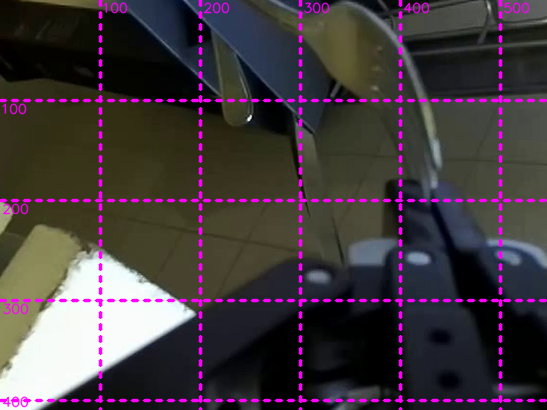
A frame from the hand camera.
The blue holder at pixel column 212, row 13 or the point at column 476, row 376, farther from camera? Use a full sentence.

Of the pair the blue holder at pixel column 212, row 13 and the point at column 476, row 376, the one farther out is the blue holder at pixel column 212, row 13.

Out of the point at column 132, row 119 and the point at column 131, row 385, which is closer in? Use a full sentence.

The point at column 132, row 119 and the point at column 131, row 385 differ in depth, and the closer of them is the point at column 131, row 385.

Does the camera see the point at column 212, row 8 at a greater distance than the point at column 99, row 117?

no

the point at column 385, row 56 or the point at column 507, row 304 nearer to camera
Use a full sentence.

Between the point at column 507, row 304 and the point at column 385, row 56, the nearer to the camera turns out to be the point at column 507, row 304.

